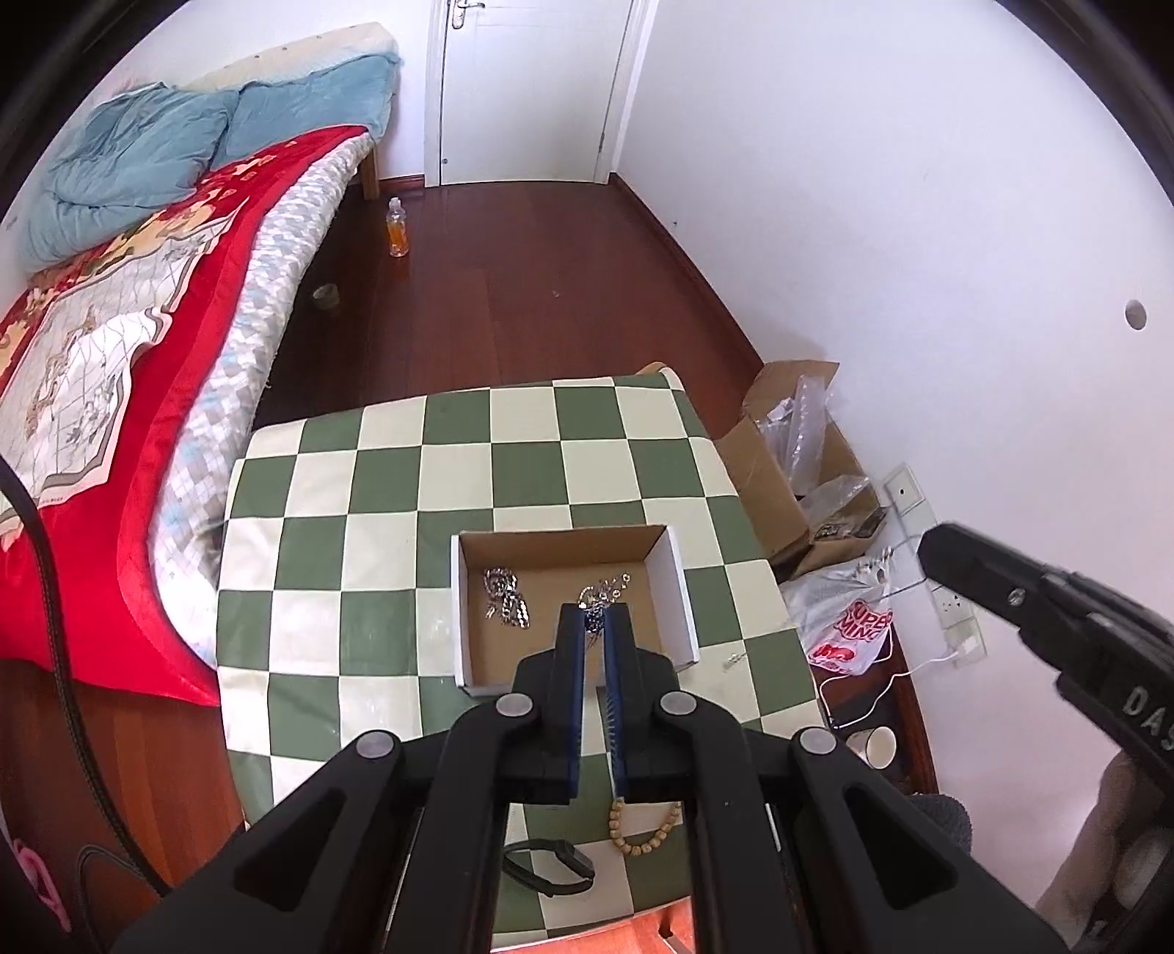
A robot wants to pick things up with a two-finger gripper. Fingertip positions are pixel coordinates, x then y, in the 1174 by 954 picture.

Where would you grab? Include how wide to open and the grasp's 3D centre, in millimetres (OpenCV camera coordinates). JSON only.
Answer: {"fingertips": [[556, 871], [585, 838]], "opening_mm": 38, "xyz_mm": [-15, 281, 272]}

